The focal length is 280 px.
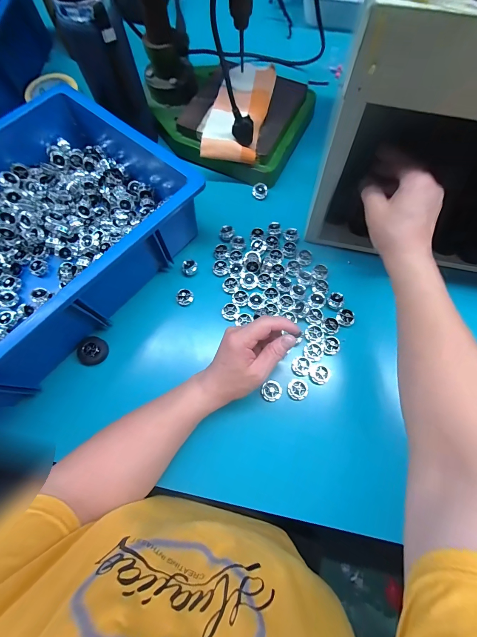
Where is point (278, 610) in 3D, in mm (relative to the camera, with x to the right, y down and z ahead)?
(30, 219, 208)

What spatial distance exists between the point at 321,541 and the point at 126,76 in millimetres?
833

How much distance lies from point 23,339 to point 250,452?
300 millimetres

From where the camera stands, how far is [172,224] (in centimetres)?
37.2

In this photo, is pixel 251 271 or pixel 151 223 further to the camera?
pixel 251 271

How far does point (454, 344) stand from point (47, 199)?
0.582 meters

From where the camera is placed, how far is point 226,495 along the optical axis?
13.61 inches

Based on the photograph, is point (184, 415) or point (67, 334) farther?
point (67, 334)

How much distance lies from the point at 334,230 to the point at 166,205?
0.254 m

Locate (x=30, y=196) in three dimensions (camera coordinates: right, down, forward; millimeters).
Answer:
(-343, -202, 457)

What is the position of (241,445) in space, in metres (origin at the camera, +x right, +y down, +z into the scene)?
(0.004, 0.167, 0.365)

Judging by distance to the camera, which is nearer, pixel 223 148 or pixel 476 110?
pixel 476 110

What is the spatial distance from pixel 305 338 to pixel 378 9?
31.4 centimetres

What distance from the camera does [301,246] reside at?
17.87 inches

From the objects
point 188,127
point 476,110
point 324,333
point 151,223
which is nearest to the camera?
point 476,110

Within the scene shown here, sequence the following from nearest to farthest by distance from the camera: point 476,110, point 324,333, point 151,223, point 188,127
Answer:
point 476,110, point 151,223, point 324,333, point 188,127

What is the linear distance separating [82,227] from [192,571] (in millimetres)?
461

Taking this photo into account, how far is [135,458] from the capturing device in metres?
0.299

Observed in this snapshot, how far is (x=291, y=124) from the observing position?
50.3 centimetres

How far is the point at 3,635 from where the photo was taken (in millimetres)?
164

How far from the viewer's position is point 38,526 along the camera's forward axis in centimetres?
25.3

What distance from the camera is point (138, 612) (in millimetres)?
193

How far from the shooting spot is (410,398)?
266 millimetres
